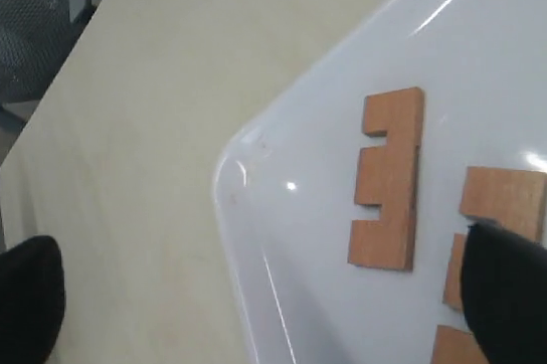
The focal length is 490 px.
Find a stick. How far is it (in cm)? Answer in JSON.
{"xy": [387, 180], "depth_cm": 20.3}
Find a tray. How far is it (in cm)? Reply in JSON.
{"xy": [486, 49], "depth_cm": 19.7}
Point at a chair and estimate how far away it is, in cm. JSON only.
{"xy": [3, 9], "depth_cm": 89.9}
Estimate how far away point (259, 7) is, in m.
0.306
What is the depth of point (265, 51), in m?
0.288
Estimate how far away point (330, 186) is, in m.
0.225
